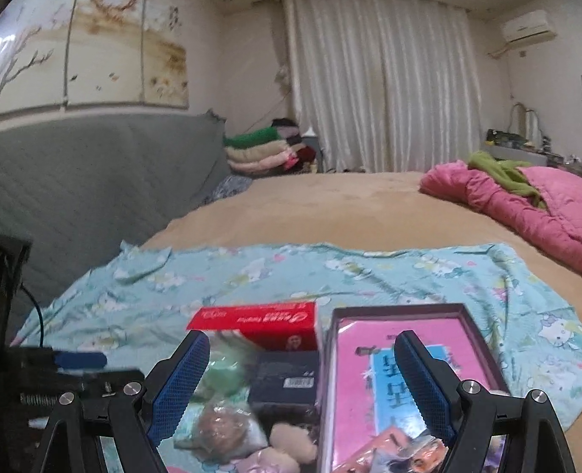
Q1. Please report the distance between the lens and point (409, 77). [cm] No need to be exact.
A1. 232 cm.

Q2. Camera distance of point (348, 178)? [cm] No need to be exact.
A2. Point (348, 178) sits about 163 cm away.

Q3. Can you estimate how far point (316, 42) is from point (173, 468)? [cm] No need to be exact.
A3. I get 325 cm.

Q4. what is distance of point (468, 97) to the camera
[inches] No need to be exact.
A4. Around 89 in.

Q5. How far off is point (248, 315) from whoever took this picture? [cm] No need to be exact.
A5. Point (248, 315) sits about 33 cm away.

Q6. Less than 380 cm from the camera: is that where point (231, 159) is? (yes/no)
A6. Yes

